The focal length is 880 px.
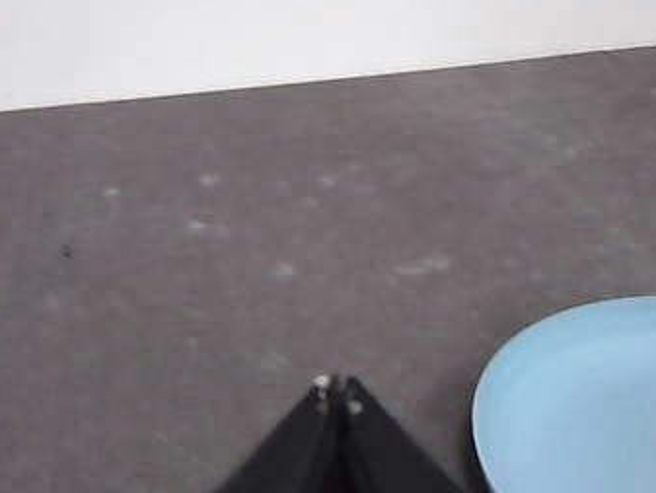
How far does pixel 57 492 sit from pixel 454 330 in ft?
0.642

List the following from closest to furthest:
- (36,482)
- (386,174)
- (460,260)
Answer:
(36,482), (460,260), (386,174)

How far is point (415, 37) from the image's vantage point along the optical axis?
2.633ft

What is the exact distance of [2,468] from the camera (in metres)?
0.346

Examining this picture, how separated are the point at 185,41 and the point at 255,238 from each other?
0.961 feet

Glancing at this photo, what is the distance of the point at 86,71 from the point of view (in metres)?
0.733

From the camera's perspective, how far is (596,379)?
381mm

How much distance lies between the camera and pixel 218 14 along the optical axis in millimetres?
743

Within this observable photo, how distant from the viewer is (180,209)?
0.556 metres

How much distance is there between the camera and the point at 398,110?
71.9 centimetres

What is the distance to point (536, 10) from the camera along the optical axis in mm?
825

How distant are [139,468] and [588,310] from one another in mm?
204

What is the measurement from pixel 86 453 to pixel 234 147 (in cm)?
33.7

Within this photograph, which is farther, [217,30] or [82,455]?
[217,30]

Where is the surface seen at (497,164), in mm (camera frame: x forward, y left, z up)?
(616, -119, 57)

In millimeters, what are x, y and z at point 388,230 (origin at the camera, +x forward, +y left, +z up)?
(528, -36, 9)

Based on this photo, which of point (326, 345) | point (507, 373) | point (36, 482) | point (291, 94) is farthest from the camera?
point (291, 94)

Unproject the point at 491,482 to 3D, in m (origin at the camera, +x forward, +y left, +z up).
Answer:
(0.305, -0.056, -0.081)

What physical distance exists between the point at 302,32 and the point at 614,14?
1.022 feet

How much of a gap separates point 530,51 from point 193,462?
614mm

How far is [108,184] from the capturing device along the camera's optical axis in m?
0.591

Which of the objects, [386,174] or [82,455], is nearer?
[82,455]

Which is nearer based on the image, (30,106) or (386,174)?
(386,174)
